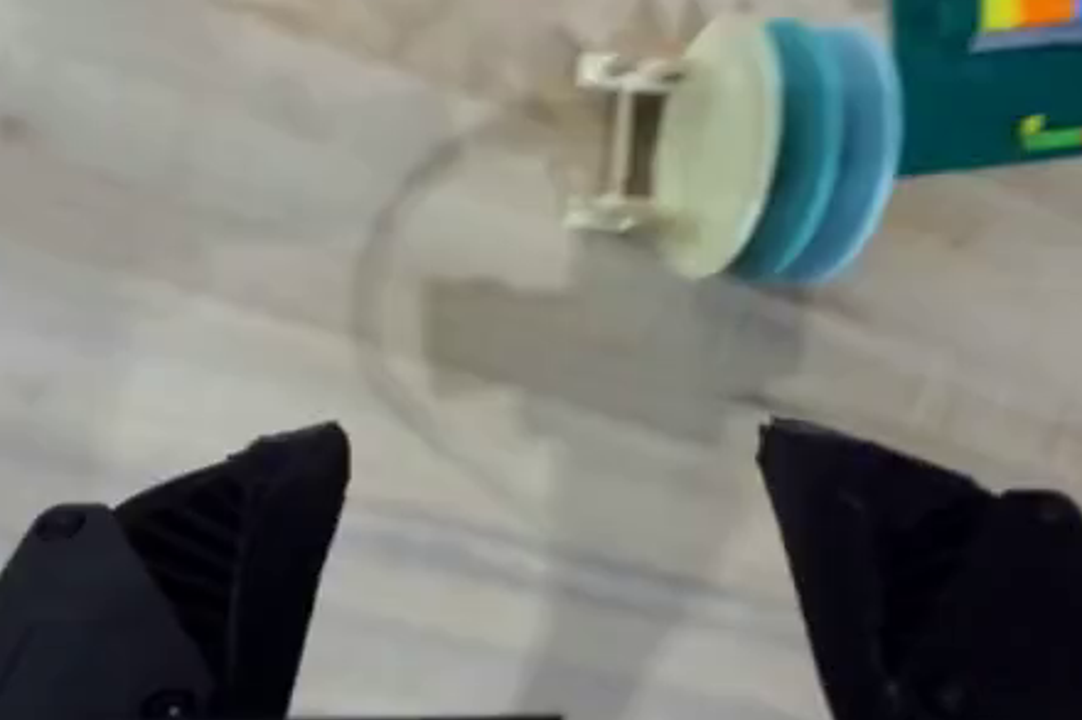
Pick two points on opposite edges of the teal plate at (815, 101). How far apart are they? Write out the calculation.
Actual size ≈ 9.8 cm
Edge pixels: (778, 275), (812, 32)
Size in the image = sqrt((812 - 778)^2 + (275 - 32)^2) = 245 px
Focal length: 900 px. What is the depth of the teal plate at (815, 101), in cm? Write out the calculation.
Distance = focal length * actual size / size in the image = 900 * 9.8 / 245 = 36.0 cm
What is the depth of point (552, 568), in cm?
50.5
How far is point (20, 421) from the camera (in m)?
0.45
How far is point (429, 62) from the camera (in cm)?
43.5
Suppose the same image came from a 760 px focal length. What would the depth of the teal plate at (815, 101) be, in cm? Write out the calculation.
Distance = focal length * actual size / size in the image = 760 * 9.8 / 245 = 30.4 cm
